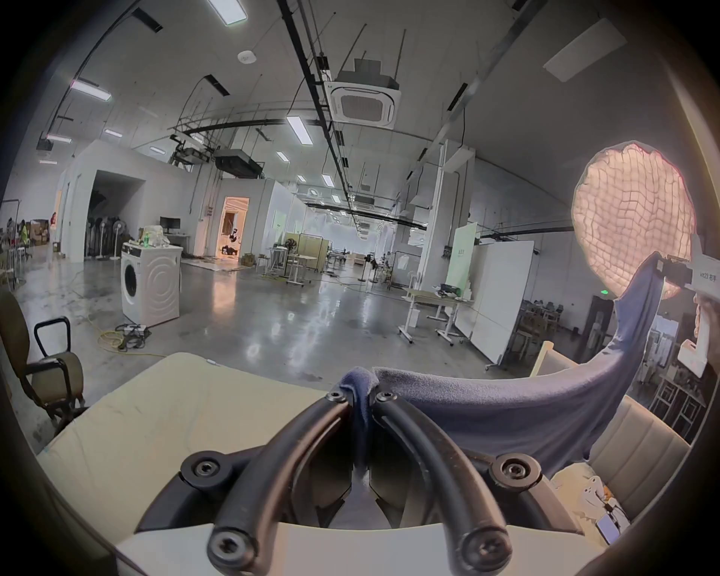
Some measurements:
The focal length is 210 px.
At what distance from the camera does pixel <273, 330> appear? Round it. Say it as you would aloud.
two hundred fifty-seven centimetres

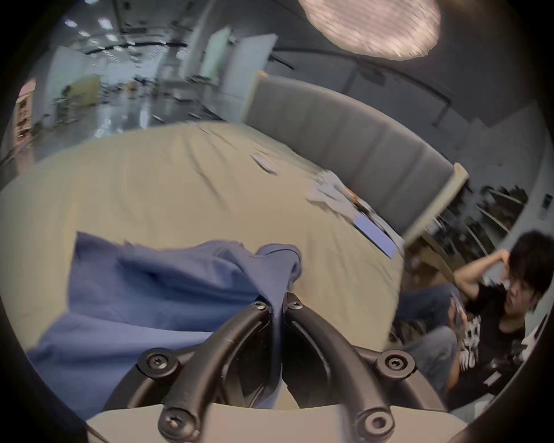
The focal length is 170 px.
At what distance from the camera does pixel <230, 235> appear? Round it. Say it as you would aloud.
twenty-eight centimetres

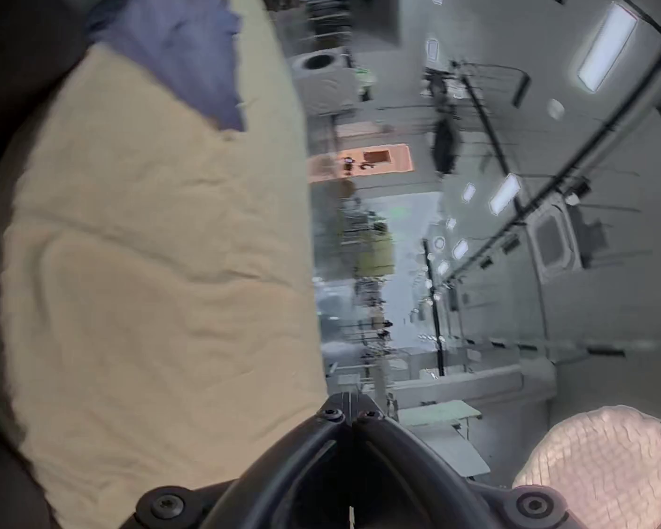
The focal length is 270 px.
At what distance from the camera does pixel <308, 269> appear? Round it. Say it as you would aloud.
one hundred six centimetres

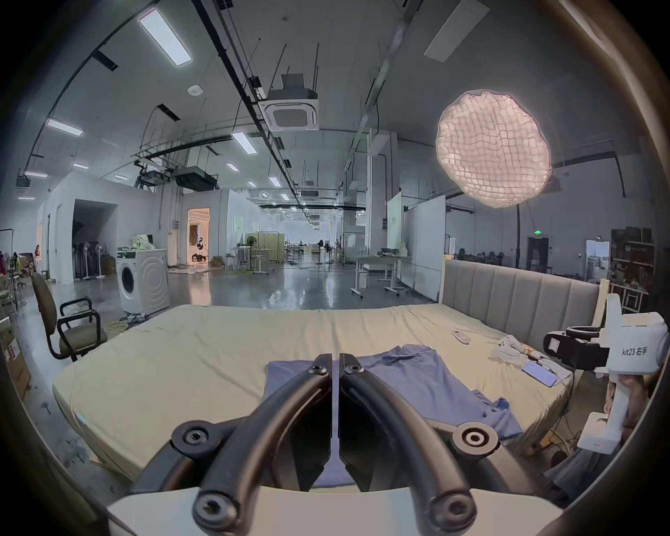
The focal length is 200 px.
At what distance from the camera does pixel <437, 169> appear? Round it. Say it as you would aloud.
seven hundred twelve centimetres

